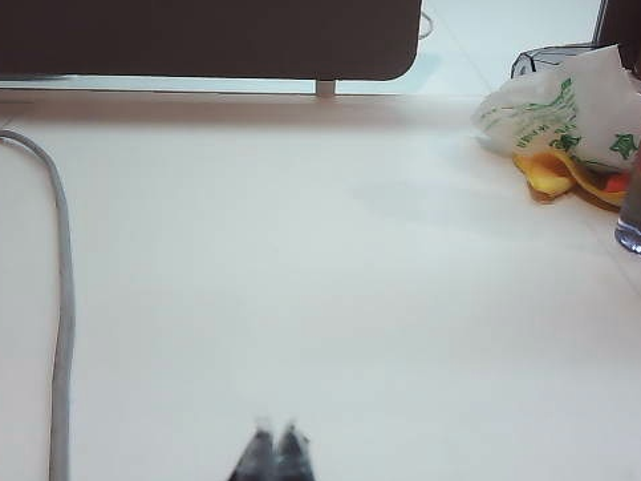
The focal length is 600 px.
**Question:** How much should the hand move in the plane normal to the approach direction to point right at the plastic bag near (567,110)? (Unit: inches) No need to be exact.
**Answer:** Move 7 in to the right and 4 in down.

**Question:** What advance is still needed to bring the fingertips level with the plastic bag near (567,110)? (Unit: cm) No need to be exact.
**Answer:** Estimated 37 cm.

